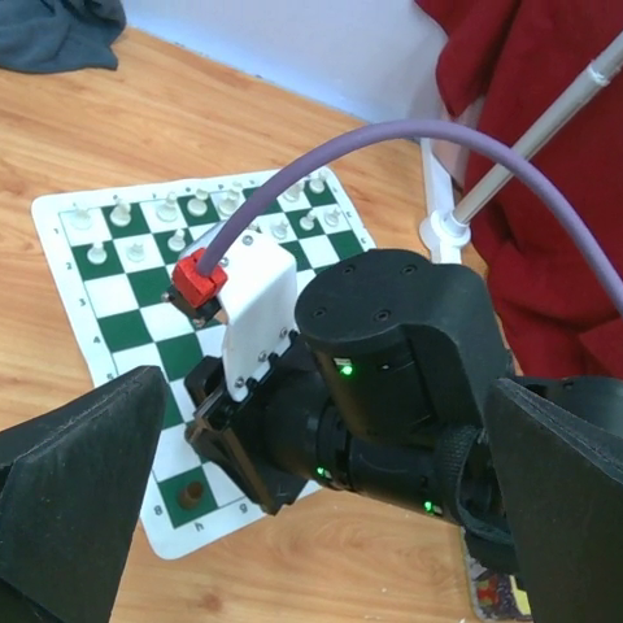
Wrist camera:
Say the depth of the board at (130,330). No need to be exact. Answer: 0.48 m
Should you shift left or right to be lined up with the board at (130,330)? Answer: left
